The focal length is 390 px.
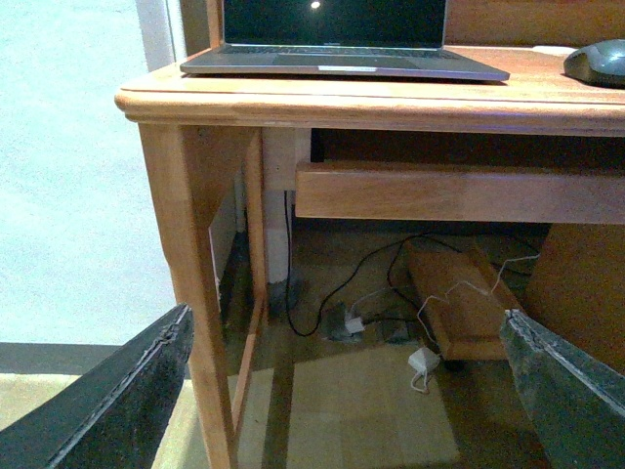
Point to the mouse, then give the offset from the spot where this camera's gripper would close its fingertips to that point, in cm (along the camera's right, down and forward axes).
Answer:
(596, 62), offset (25.6, -18.7, 25.8)

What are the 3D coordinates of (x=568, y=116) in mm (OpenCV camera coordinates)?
(198, -95, 297)

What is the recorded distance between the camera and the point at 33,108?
60.1 cm

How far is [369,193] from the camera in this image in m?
0.344

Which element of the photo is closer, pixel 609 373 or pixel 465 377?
pixel 609 373

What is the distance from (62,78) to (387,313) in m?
0.999

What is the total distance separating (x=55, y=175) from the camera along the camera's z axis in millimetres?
656

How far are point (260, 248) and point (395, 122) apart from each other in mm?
729

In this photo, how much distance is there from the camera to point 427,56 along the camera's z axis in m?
0.439

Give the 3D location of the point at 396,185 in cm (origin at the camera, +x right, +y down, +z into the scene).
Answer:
(7.4, -4.8, 34.0)

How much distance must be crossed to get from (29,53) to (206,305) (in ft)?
1.546

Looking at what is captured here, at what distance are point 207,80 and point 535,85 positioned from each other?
293mm

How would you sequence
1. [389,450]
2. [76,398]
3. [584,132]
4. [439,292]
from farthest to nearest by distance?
[439,292], [389,450], [584,132], [76,398]

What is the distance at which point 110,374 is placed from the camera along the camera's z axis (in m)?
0.072

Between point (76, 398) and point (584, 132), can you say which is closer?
point (76, 398)

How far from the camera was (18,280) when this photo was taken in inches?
30.14

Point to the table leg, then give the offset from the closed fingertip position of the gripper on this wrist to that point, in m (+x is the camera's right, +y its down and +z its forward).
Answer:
(190, 274), offset (-0.133, 0.013, 0.297)

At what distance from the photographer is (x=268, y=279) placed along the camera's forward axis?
3.632ft

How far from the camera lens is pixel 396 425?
0.885 m
